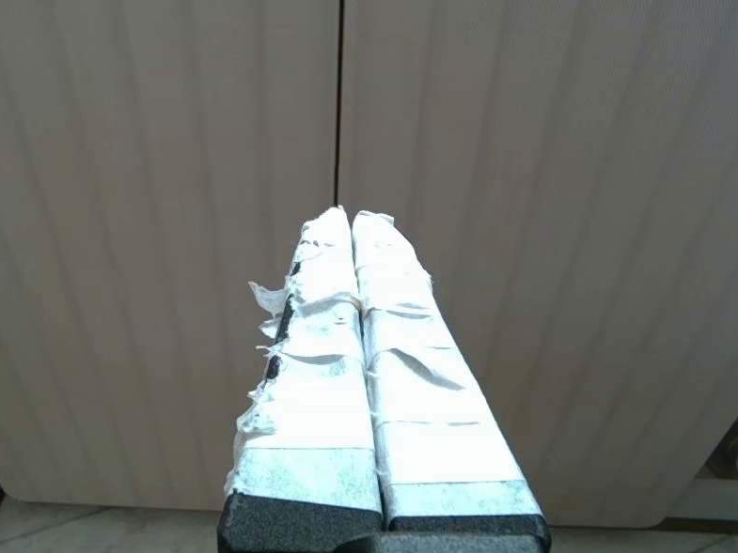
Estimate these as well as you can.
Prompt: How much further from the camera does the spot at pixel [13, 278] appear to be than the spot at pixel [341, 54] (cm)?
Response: 9.9 cm

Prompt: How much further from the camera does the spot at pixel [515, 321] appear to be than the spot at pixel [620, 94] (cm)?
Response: 13.5 cm

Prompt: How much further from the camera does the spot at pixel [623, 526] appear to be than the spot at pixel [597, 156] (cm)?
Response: 35.4 cm

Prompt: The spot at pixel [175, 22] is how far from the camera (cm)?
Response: 37.5 cm

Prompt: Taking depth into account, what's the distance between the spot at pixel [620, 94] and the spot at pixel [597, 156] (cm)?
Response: 4.7 cm

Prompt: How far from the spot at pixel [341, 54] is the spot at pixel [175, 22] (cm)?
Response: 10.8 cm

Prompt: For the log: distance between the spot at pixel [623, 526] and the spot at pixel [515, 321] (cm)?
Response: 41.7 cm

